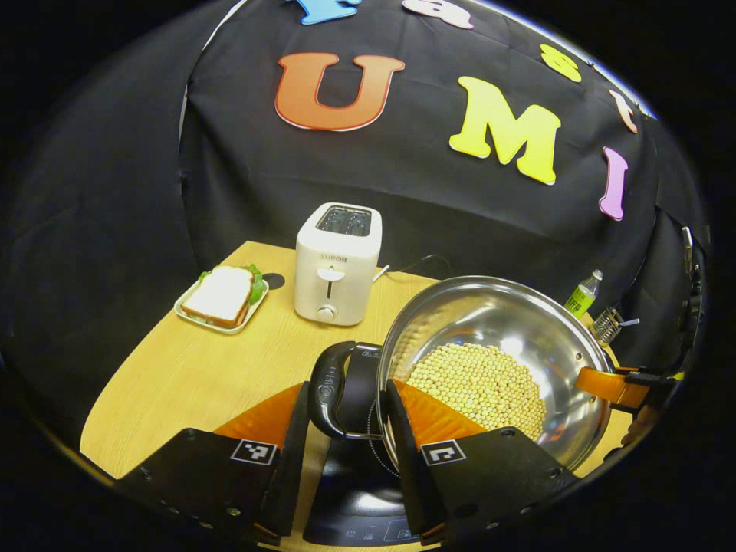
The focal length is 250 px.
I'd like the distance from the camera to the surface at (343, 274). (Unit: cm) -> Estimated at 32.2 cm.
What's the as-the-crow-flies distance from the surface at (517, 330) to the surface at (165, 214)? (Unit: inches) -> Roughly 30.7 in in a straight line.
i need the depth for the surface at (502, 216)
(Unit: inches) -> The camera is 23.0 in from the surface at (502, 216).
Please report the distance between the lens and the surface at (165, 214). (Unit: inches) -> It's roughly 18.0 in from the lens.
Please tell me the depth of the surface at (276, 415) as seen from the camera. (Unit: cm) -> I'd say 9.2 cm.
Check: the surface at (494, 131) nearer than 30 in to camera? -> Yep.
